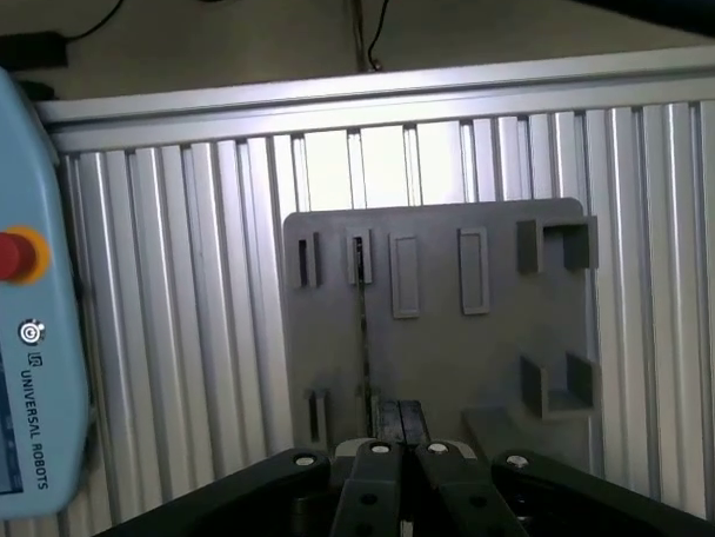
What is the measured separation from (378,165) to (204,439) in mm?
234

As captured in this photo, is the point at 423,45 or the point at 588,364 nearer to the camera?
the point at 588,364

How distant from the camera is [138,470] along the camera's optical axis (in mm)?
338

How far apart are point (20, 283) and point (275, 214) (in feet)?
0.547

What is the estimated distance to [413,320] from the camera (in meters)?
0.320

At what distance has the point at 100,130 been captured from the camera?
32.9cm

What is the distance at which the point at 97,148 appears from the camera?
0.330 m

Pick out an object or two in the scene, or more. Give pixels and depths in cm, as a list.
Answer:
- ribbed aluminium table (200, 291): 33.5 cm
- teach pendant (25, 339): 29.5 cm
- grey holder plate (460, 362): 32.1 cm

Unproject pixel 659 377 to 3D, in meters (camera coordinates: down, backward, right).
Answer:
(0.078, -0.326, 0.217)

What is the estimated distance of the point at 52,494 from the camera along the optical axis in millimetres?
301

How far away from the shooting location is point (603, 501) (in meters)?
0.085

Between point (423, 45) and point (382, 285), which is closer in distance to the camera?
point (382, 285)

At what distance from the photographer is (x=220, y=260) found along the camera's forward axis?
0.331 m

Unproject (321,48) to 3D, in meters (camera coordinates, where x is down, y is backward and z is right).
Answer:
(-0.543, -1.146, -0.089)

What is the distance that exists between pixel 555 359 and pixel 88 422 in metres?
0.320

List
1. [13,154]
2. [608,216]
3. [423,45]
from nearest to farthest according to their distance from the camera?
[13,154]
[608,216]
[423,45]

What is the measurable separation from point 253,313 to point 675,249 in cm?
30.5

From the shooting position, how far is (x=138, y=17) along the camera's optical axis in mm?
1161
